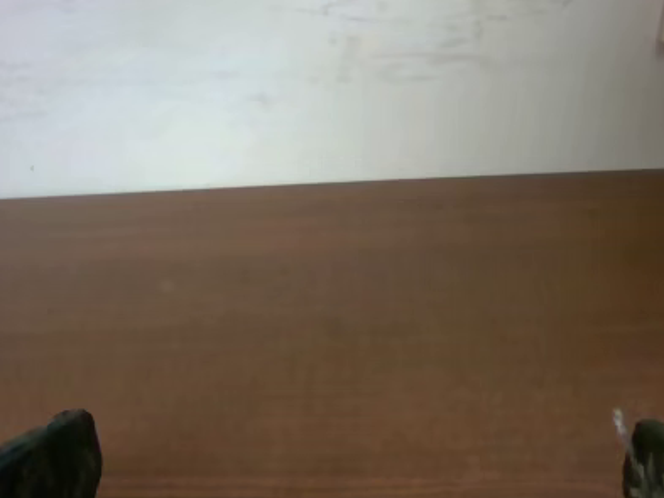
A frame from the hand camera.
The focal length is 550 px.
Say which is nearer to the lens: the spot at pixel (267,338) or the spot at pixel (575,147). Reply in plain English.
The spot at pixel (267,338) is nearer the lens.
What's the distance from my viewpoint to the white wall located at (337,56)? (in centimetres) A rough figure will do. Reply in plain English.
It's 56 cm away.
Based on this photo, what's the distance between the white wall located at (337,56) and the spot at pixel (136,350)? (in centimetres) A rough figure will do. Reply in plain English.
About 35 cm.
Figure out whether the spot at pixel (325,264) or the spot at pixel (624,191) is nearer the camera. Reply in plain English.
Closer: the spot at pixel (325,264)
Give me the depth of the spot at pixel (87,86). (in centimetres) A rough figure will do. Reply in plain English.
Maybe 58 cm.
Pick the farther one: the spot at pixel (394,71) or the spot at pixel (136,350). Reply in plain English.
The spot at pixel (394,71).
